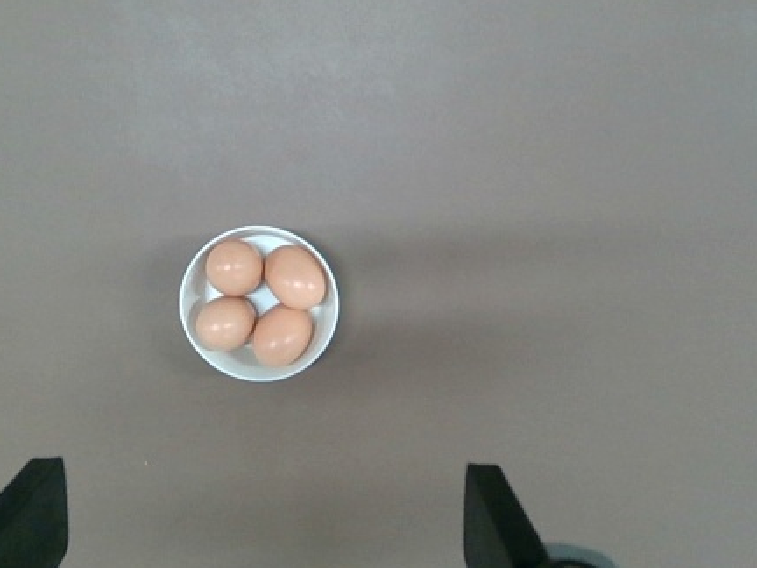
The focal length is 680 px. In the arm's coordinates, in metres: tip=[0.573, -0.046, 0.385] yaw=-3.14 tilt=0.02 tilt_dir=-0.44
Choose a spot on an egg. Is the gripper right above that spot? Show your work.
Egg: at (295, 276)
Spot straight below the gripper: (307, 262)
Error right in the picture ≈ -0.010 m
Error up in the picture ≈ -0.010 m
Picture right, in the arm's axes = (cos(yaw), sin(yaw)) = (cos(-3.14), sin(-3.14)) = (-1.000, -0.002)
Picture up, in the arm's axes = (-sin(yaw), cos(yaw)) = (0.002, -1.000)
Move = error right × picture right + error up × picture up = -0.010 × (-1.000, -0.002) + (-0.010) × (0.002, -1.000) = (0.010, 0.010) m
Target = tip + move = (0.573, -0.046) + (0.010, 0.010) = (0.583, -0.036) m
Distance to move = √(0.010² + 0.010²) = 0.014 m
Lined up (within 0.02 m)? 0.014 < 0.02, so yes
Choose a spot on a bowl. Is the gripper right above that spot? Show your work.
Bowl: at (239, 363)
Spot straight below the gripper: (307, 262)
Error right in the picture ≈ -0.054 m
Error up in the picture ≈ -0.080 m
Picture right, in the arm's axes = (cos(yaw), sin(yaw)) = (cos(-3.14), sin(-3.14)) = (-1.000, -0.002)
Picture up, in the arm's axes = (-sin(yaw), cos(yaw)) = (0.002, -1.000)
Move = error right × picture right + error up × picture up = -0.054 × (-1.000, -0.002) + (-0.080) × (0.002, -1.000) = (0.054, 0.080) m
Target = tip + move = (0.573, -0.046) + (0.054, 0.080) = (0.627, 0.034) m
Distance to move = √(0.054² + 0.080²) = 0.097 m
Lined up (within 0.02 m)? 0.097 ≥ 0.02, so no
